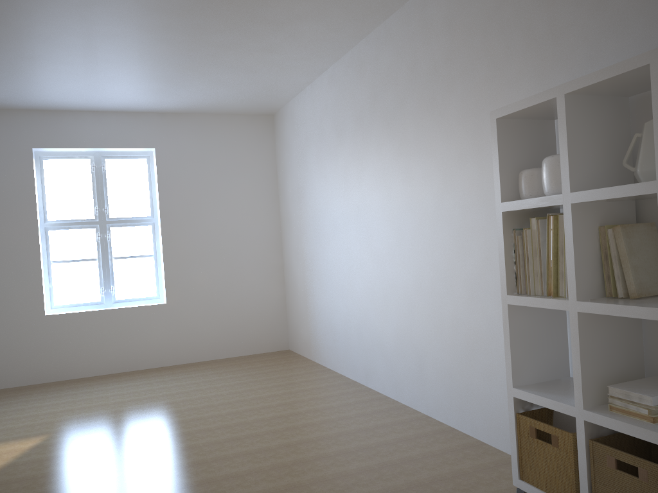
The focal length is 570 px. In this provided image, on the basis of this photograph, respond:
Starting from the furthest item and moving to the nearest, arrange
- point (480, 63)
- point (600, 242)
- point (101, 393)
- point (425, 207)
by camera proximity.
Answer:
point (101, 393) > point (425, 207) > point (480, 63) > point (600, 242)

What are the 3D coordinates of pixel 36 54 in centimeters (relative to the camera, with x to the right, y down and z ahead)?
(-219, -151, 427)

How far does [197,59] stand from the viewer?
4.62 meters

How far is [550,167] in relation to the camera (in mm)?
2278

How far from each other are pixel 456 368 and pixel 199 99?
3860mm

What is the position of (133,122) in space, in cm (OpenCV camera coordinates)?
(-212, -144, 616)

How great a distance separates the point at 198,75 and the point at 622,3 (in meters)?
3.66

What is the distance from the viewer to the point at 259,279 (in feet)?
21.9

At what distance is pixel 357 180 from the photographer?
4.69m

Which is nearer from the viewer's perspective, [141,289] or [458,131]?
[458,131]

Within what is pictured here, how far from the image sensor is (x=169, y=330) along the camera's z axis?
247 inches

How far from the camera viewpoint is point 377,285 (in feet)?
14.7

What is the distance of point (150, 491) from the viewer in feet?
9.70

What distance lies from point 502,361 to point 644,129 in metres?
1.51

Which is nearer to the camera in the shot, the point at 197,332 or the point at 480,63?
the point at 480,63

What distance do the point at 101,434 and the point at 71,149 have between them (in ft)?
10.8

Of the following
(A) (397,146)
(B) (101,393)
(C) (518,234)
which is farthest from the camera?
(B) (101,393)

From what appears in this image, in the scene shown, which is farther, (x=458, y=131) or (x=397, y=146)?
(x=397, y=146)

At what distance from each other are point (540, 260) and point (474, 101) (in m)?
1.20

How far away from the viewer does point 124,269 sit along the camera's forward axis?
635 centimetres

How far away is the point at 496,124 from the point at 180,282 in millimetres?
4599

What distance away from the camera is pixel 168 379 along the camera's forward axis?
5590mm

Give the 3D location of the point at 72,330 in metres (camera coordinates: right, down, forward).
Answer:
(-2.67, 0.78, 5.92)
